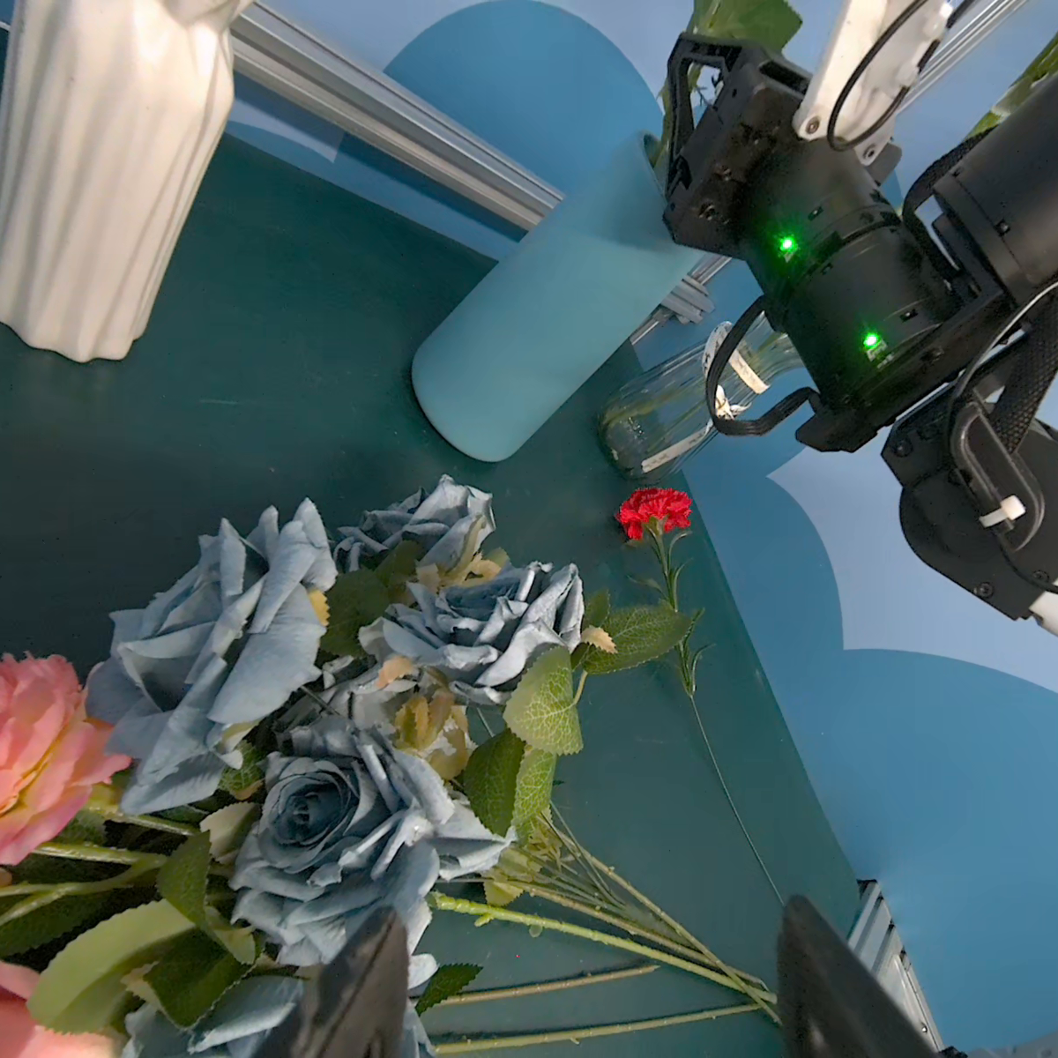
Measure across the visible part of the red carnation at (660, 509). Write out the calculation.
Physical size: about 6.9 cm
Opposite edges: (618, 520), (691, 502)
Size in the image = sqrt((691 - 618)^2 + (520 - 502)^2) = 75 px
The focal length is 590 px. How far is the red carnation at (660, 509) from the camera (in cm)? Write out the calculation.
Depth = focal length * physical size / size in the image = 590 * 6.9 / 75 = 54.3 cm
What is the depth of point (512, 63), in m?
0.431
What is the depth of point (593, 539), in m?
0.512
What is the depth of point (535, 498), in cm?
47.1
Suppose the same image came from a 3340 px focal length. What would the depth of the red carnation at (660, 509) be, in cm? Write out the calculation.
Depth = focal length * physical size / size in the image = 3340 * 6.9 / 75 = 307.3 cm
